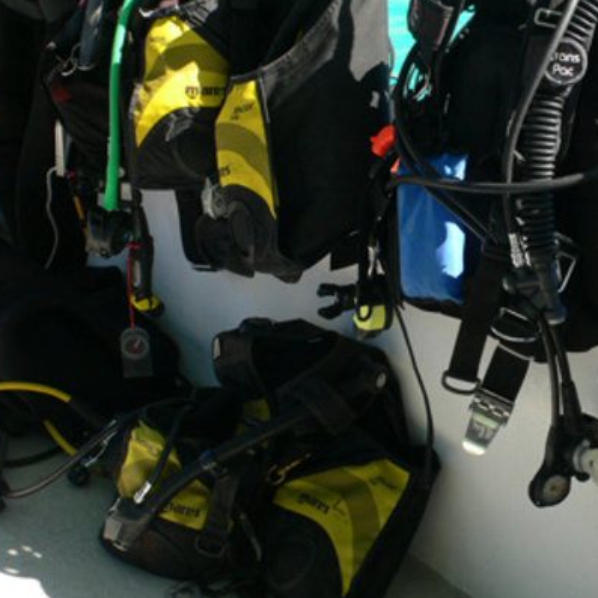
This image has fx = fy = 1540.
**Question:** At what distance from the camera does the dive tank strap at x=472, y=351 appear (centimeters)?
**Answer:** 233 centimetres.

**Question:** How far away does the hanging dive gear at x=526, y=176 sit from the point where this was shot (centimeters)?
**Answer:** 220 centimetres.

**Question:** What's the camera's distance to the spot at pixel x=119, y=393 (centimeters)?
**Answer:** 330 centimetres.

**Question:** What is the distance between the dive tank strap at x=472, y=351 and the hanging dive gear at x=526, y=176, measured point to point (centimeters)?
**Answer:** 30 centimetres.

